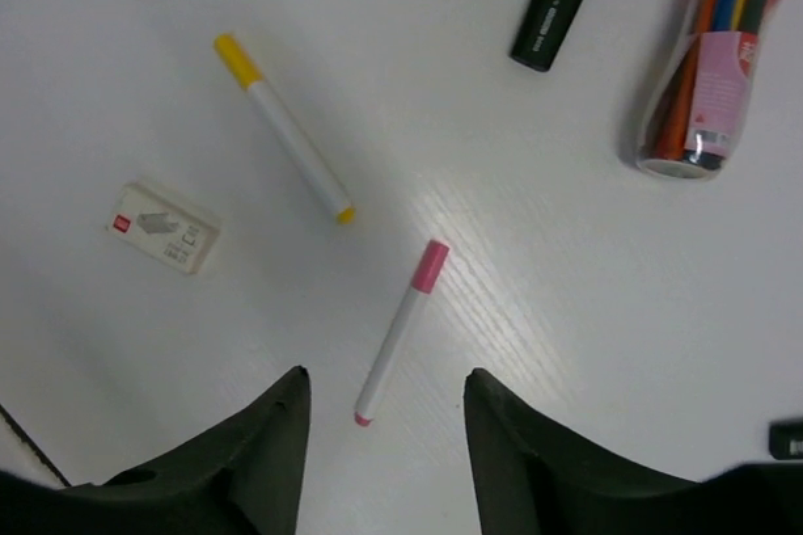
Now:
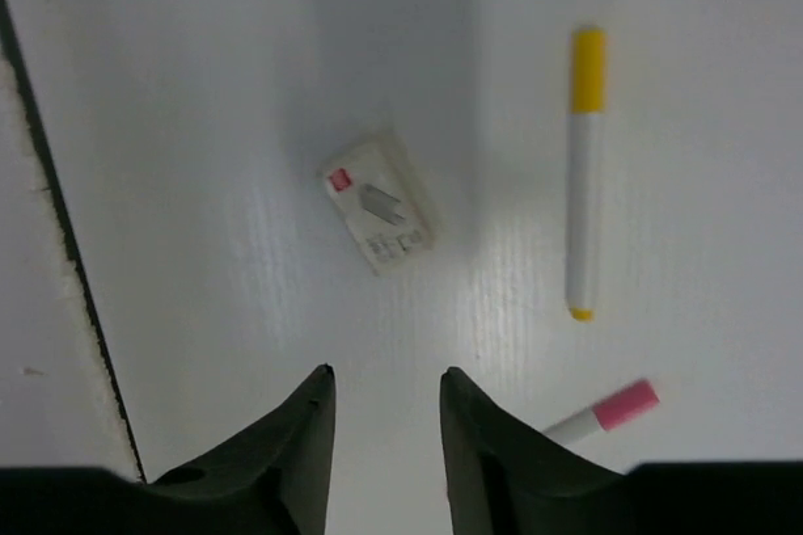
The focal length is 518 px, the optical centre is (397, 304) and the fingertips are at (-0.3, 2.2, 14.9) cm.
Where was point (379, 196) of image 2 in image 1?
[152, 218]
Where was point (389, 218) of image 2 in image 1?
[167, 228]
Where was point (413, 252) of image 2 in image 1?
[198, 243]
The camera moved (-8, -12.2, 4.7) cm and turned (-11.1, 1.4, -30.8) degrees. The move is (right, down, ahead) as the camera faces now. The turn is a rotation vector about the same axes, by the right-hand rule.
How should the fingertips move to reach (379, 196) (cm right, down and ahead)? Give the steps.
Match in image 1: (152, 218)
Lens distortion: small
Without the rotation = (152, 218) rotated by (11.1, -1.4, 30.8) degrees = (231, -17)
Parallax in y = -17 - 196 = -213 px
Pixels from centre = -17 - 304 = -321 px
Depth = (focal length × move down - pixels from centre × move ahead) / parallax = (518 × (-12.2) - (-321) × 4.7) / (-213) = (-6319.6 - (-1508.7)) / (-213) = -4810.9 / (-213) = 22.6 cm
Right of the camera = (x - centre x) × depth / focal length = (379 - 397) × 22.6 / 518 = -0.8 cm
Down from the camera = (y - centre y) × depth / focal length = (196 - 304) × 22.6 / 518 = -4.7 cm
Offset = (right, down, depth) - fingertips = (-0.8, -4.7, 22.6) - (-0.3, 2.2, 14.9) = (-0.5, -6.9, 7.7) cm
Would closing now pinch that exact spot? no
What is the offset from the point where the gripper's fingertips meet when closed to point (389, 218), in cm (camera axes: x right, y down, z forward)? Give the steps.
Match in image 1: (167, 228)
Lens distortion: small
Without the rotation = (167, 228) rotated by (11.1, -1.4, 30.8) degrees = (240, 2)
Parallax in y = 2 - 218 = -216 px
Pixels from centre = 2 - 304 = -302 px
Depth = (focal length × move down - pixels from centre × move ahead) / parallax = (518 × (-12.2) - (-302) × 4.7) / (-216) = (-6319.6 - (-1419.4)) / (-216) = -4900.2 / (-216) = 22.7 cm
Right of the camera = (x - centre x) × depth / focal length = (389 - 397) × 22.7 / 518 = -0.4 cm
Down from the camera = (y - centre y) × depth / focal length = (218 - 304) × 22.7 / 518 = -3.8 cm
Offset = (right, down, depth) - fingertips = (-0.4, -3.8, 22.7) - (-0.3, 2.2, 14.9) = (-0.1, -6.0, 7.8) cm
Would closing now pinch that exact spot? no
